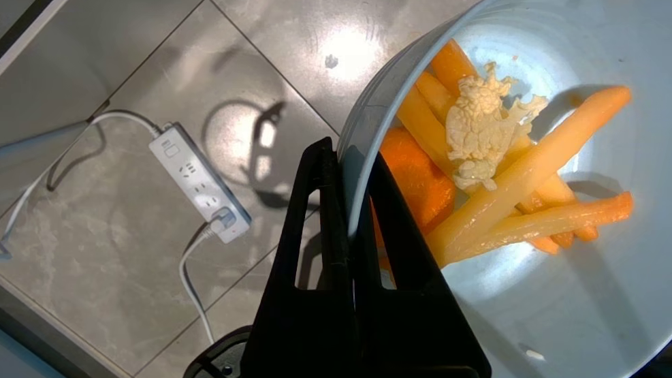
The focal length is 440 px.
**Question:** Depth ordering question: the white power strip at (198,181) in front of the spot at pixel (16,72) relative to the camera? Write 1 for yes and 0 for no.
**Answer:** 0

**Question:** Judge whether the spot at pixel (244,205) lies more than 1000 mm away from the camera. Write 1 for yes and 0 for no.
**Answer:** 0

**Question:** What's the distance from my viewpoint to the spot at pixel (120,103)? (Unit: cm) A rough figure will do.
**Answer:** 69

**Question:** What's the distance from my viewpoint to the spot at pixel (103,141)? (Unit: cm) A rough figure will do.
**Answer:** 70

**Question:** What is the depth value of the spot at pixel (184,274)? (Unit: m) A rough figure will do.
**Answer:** 0.78

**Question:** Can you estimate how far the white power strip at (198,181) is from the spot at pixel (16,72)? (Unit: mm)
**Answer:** 419

